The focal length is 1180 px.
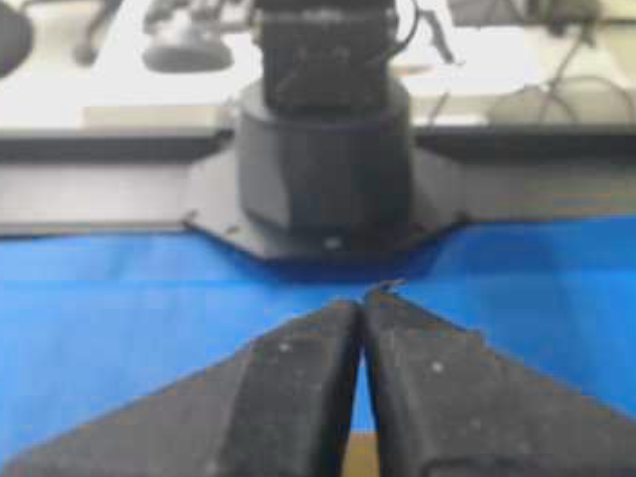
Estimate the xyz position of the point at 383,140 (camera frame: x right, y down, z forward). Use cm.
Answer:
(3.6, -5.3, 63.6)

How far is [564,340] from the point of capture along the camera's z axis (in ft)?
1.908

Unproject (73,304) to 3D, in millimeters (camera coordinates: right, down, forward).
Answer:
(-132, 36, 632)

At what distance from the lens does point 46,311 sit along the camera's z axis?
0.626 metres

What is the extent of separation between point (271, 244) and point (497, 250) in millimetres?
128

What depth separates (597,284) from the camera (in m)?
0.628

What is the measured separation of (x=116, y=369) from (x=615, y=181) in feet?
1.124

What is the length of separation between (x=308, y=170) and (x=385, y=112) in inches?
2.03

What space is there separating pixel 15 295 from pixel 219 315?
0.118 m

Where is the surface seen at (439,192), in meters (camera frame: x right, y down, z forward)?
(0.072, -0.027, 0.700)

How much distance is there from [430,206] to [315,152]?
3.57 inches

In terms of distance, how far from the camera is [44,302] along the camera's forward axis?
635 mm

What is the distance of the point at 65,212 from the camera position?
2.367 feet

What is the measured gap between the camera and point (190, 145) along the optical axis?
790 mm

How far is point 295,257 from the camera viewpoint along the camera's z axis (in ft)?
2.088

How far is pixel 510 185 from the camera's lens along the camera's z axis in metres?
0.735

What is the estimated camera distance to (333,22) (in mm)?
594
